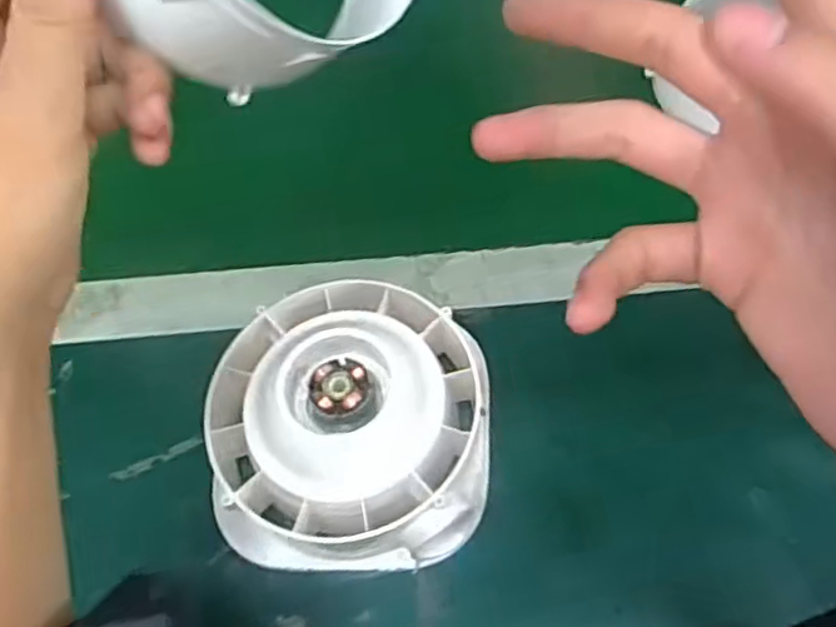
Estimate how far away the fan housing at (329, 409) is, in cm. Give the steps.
Endpoints: (346, 279), (346, 572)
Physical size ≈ 14.5 cm
Size in pixels = 572 - 279 = 293 px
Focal length ≈ 750 px
Distance = focal length * physical size / size in pixels = 750 * 14.5 / 293 = 37.1 cm
